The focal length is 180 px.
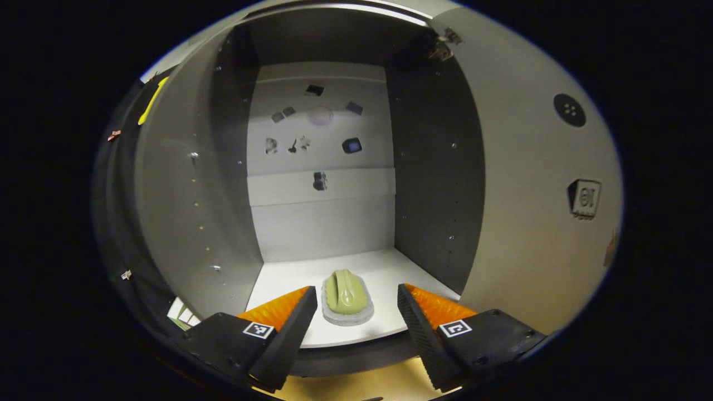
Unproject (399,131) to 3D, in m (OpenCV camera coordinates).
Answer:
(0.110, -0.196, 0.389)

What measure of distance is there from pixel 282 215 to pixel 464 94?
0.453 metres

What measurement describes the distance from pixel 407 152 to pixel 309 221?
29.2 centimetres

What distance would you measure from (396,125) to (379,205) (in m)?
0.238

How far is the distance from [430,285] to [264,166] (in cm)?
45.9

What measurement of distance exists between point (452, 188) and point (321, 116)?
0.345m

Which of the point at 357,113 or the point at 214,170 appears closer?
the point at 214,170

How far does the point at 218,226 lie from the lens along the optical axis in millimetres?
203

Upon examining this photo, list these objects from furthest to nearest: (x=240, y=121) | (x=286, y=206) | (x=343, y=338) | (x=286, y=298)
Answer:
(x=286, y=206), (x=240, y=121), (x=343, y=338), (x=286, y=298)

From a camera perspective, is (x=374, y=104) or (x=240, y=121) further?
(x=374, y=104)

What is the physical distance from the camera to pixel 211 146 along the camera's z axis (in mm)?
185

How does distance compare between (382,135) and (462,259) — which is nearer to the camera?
(462,259)

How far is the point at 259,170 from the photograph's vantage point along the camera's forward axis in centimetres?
36.8

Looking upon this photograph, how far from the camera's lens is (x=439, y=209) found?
295mm

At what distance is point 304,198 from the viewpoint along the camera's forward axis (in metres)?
0.406

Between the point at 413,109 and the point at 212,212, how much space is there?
0.423 metres

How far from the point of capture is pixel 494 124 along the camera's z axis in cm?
14.1

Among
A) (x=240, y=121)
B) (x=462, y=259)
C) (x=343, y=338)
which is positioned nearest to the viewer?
(x=343, y=338)

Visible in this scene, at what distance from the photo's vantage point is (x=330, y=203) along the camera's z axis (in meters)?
0.422

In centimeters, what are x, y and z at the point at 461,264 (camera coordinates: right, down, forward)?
(17.4, 11.2, 23.6)

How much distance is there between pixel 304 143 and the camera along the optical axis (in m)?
0.386

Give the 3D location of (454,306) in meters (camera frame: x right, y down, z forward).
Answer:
(0.067, 0.078, 0.086)

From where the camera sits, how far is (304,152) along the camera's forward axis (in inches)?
15.34
